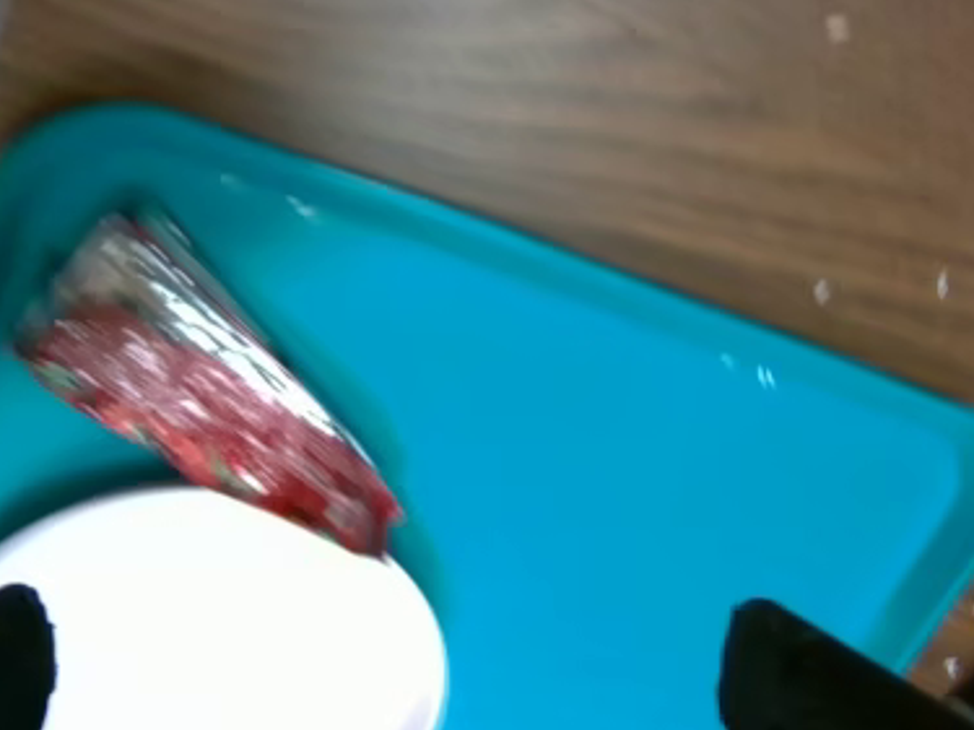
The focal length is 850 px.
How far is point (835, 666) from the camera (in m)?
0.074
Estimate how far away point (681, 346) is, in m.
0.308
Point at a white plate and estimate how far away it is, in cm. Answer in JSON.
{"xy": [209, 645], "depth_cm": 31.2}
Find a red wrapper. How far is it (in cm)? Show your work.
Position in the image: (209, 411)
Edge pixels: (63, 269), (388, 528)
Apparent span = √((388 − 63)² + (528 − 269)²) = 416 px
Real span ≈ 13.2 cm
Depth = focal length × real span / apparent span = 850 × 13.2 / 416 = 27.0 cm
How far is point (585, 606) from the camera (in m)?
0.346
